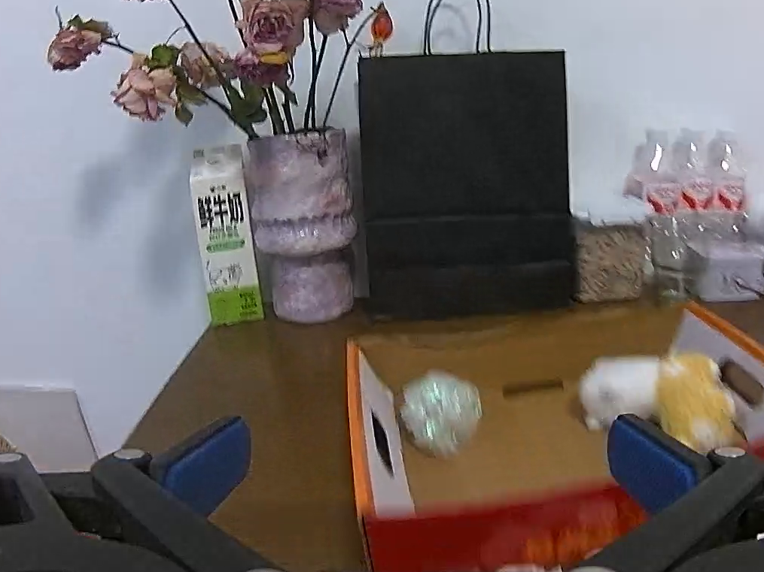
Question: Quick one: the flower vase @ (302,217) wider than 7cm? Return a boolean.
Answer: true

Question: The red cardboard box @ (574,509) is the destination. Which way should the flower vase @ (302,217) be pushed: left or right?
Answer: right

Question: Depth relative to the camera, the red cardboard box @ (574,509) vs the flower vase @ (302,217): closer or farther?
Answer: closer

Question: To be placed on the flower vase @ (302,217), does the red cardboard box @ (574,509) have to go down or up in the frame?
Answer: up

